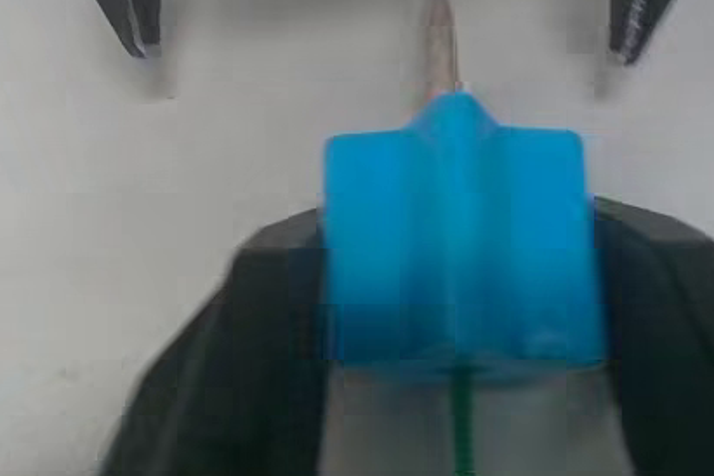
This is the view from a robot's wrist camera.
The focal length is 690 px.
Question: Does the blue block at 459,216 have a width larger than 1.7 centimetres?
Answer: Yes.

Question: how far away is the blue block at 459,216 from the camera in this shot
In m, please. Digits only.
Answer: 0.077

